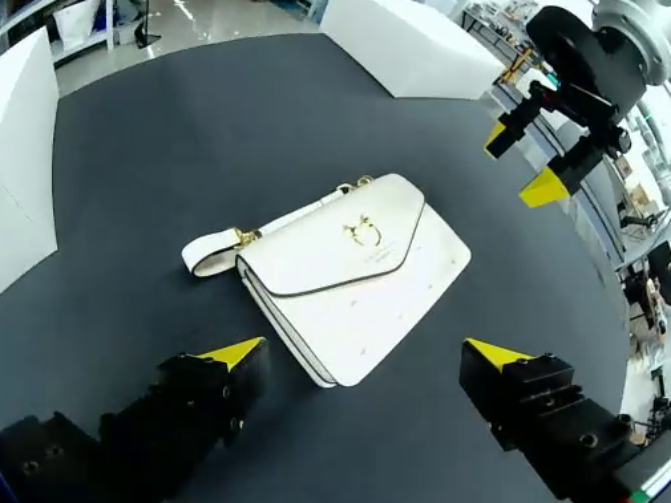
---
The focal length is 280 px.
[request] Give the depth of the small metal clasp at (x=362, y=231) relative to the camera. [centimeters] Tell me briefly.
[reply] Close to 24.9 cm.
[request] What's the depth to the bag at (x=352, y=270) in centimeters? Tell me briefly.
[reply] 22.6 cm or so.
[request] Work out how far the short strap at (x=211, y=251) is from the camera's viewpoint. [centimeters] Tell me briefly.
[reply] Depth: 20.8 cm.
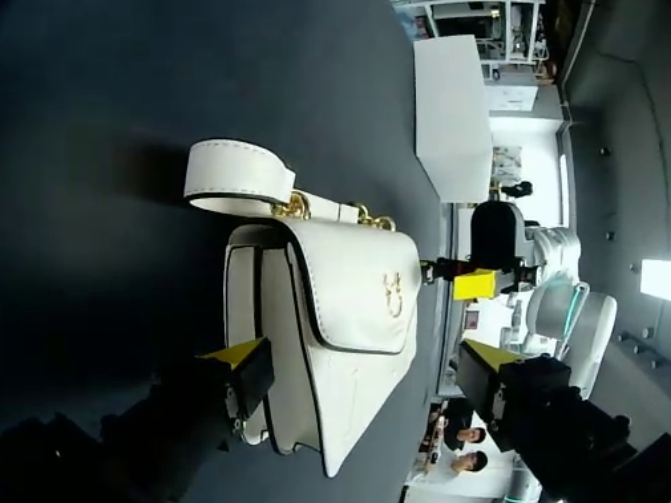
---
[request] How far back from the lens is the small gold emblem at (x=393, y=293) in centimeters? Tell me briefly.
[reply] 20.6 cm or so.
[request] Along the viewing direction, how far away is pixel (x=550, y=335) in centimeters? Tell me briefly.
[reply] Looks like 35.2 cm.
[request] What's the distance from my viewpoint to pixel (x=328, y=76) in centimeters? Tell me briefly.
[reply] Maybe 22.0 cm.
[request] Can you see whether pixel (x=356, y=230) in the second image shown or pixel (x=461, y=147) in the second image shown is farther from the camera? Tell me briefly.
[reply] Farther: pixel (x=461, y=147) in the second image shown
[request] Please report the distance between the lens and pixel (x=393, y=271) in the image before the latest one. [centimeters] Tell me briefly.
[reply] 24.3 cm, roughly.
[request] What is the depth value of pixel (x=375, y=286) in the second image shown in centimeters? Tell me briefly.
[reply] 17.7 cm or so.
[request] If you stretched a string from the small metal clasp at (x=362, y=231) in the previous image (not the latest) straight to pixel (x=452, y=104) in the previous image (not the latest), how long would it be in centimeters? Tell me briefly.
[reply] Best guess: 54.5 cm.
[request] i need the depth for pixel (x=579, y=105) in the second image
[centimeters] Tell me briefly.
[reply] Maybe 308.5 cm.
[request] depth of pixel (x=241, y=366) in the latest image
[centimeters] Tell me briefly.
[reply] Roughly 8.5 cm from the viewpoint.
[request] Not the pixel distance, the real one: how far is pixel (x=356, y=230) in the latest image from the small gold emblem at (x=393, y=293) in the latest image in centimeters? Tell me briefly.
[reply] I'd say 6.0 cm.
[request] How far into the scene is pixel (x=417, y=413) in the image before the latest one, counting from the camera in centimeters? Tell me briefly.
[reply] 25.0 cm, roughly.
